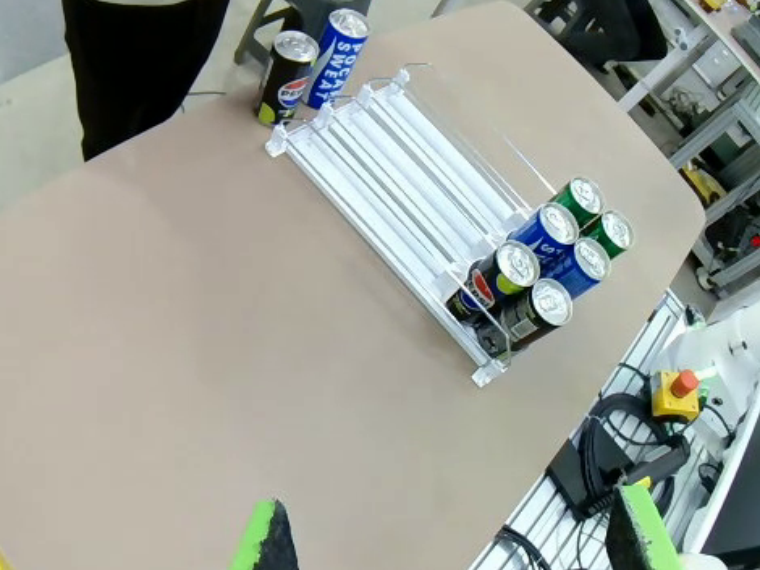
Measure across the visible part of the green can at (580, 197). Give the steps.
Actual span: about 4.9 cm
Opposite edges: (568, 185), (597, 216)
Span in pixels = sqrt((597 - 568)^2 + (216 - 185)^2) = 42 px
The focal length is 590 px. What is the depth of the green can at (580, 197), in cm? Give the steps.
Depth = focal length * actual span / span in pixels = 590 * 4.9 / 42 = 68.8 cm
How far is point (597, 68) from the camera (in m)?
2.739
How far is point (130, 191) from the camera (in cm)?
56.4
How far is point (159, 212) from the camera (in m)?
0.571
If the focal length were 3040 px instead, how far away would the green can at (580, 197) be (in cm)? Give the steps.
Depth = focal length * actual span / span in pixels = 3040 * 4.9 / 42 = 354.7 cm
